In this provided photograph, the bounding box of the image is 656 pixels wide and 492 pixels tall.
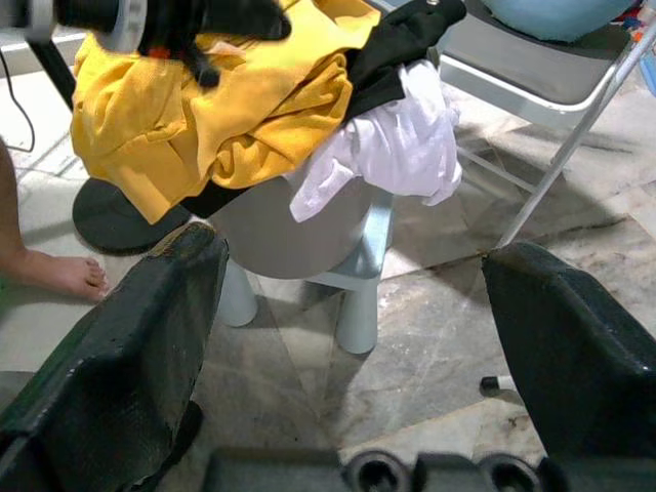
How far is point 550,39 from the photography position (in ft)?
2.450

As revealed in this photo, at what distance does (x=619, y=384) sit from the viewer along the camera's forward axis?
61 millimetres

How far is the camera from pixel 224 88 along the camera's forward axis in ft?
1.052

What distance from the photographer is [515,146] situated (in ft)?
3.776

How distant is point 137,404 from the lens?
0.064m

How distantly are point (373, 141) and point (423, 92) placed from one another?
69 millimetres

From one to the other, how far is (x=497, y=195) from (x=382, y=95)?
32.69 inches

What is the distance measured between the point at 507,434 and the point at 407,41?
2.342ft

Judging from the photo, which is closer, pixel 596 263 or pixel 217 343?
pixel 217 343

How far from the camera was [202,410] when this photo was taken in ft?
2.553

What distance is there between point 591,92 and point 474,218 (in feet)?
1.338

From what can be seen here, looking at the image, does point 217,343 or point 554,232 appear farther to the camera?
point 554,232

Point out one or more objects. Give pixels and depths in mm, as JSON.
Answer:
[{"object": "white cloth", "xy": [395, 144], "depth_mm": 362}]

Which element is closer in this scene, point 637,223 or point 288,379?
point 288,379

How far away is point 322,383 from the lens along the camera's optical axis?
81.0 cm

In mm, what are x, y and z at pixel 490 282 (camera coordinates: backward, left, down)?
(-101, -40, 9)

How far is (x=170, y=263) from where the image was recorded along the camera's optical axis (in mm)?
74

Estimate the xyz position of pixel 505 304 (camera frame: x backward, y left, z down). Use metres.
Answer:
(-0.091, -0.039, 0.013)
